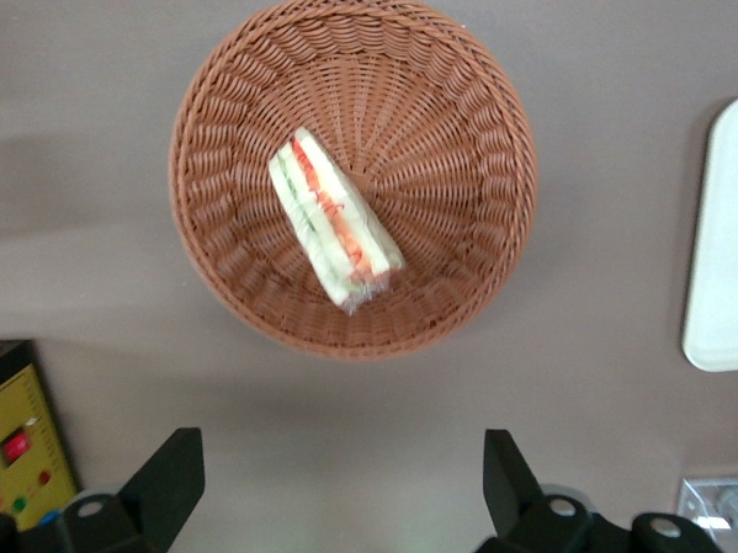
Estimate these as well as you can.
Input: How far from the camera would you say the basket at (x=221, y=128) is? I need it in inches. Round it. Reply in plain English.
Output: From where the picture was taken, the basket at (x=221, y=128) is about 16 inches away.
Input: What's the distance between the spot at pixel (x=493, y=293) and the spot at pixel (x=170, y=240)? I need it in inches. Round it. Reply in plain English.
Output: As the crow flies, the spot at pixel (x=493, y=293) to the spot at pixel (x=170, y=240) is 12 inches.
